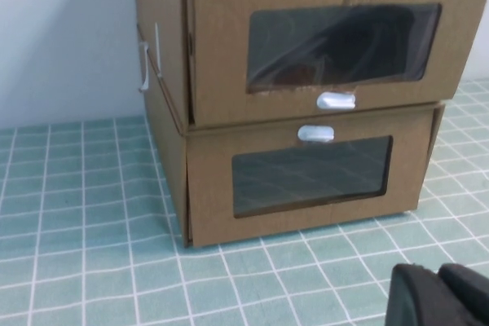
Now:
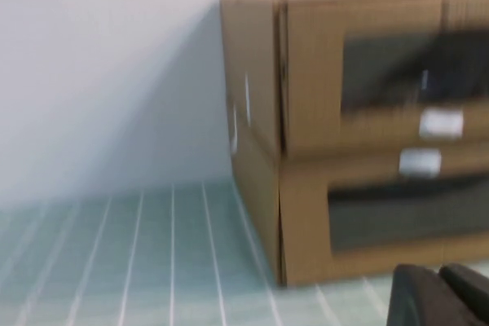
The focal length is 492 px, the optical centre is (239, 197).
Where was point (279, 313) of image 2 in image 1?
[184, 272]
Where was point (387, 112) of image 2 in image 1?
[289, 91]
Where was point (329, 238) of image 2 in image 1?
[233, 202]
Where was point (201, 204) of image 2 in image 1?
[112, 145]
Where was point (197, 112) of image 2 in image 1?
[105, 45]
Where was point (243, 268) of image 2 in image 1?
[152, 223]
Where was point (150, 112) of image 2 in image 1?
[52, 44]
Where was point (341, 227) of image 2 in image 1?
[244, 192]
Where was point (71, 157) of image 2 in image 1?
out of view
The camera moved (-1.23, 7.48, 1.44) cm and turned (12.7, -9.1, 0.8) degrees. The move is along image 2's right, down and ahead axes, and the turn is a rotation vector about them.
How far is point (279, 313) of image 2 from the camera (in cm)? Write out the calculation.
Same point in image 1: (184, 272)
Lens distortion: small
Without the rotation = (184, 272) rotated by (-12.7, 9.1, -0.8) degrees = (264, 389)
Parallax in y = 389 - 313 = 76 px
Pixels from centre = 389 - 197 = 192 px
Depth = (focal length * move down - pixels from centre * move ahead) / parallax = (492 * 7.48 - 192 * 1.44) / 76 = (3680.16 - 276.48) / 76 = 3403.68 / 76 = 44.8 cm
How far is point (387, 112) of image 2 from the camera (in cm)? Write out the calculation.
Same point in image 1: (289, 91)
Lens distortion: small
Without the rotation = (289, 91) rotated by (-12.7, 9.1, -0.8) degrees = (367, 199)
Parallax in y = 199 - 112 = 87 px
Pixels from centre = 199 - 197 = 2 px
Depth = (focal length * move down - pixels from centre * move ahead) / parallax = (492 * 7.48 - 2 * 1.44) / 87 = (3680.16 - 2.88) / 87 = 3677.28 / 87 = 42.3 cm
